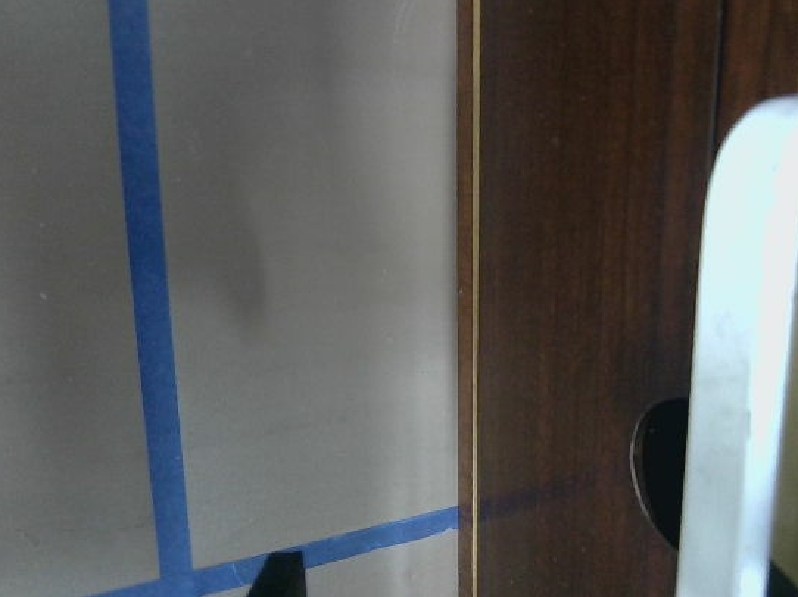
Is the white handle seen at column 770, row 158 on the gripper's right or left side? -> Confirmed: right.
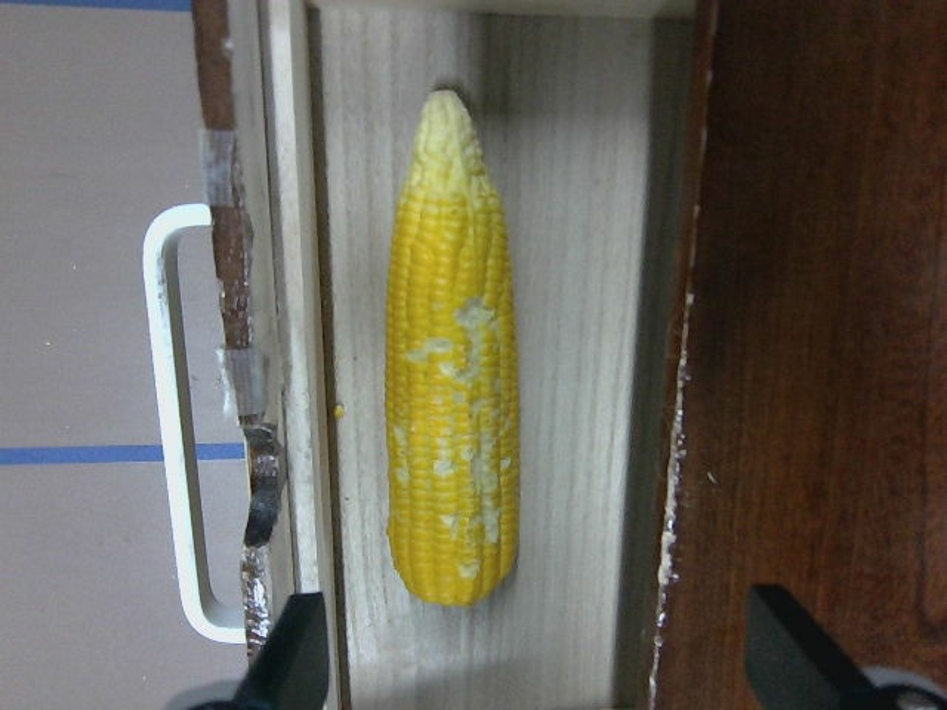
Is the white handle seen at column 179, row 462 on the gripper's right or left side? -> Confirmed: left.
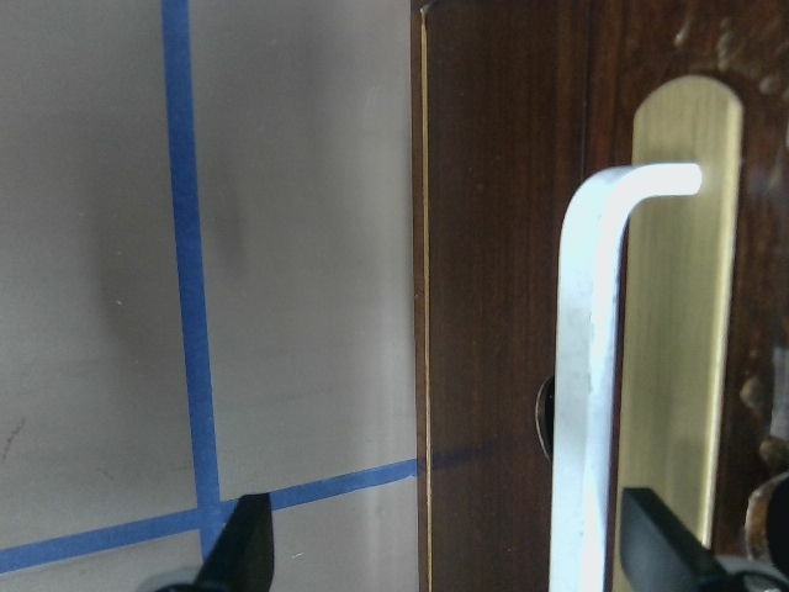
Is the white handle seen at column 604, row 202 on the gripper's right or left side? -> Confirmed: right.
